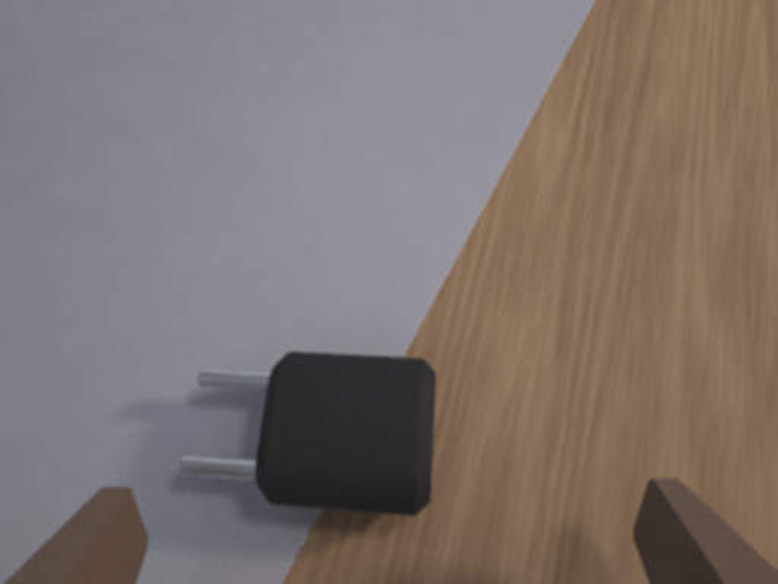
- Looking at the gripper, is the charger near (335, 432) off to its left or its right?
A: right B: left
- B
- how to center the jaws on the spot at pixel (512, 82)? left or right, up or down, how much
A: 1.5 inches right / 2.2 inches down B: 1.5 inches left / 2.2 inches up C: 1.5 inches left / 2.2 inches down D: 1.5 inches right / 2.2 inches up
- D
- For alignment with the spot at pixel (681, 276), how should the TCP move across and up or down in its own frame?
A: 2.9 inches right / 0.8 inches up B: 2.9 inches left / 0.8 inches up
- A
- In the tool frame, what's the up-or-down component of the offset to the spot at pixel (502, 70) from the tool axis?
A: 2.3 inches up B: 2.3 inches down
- A
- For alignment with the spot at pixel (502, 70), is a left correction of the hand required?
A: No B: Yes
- A
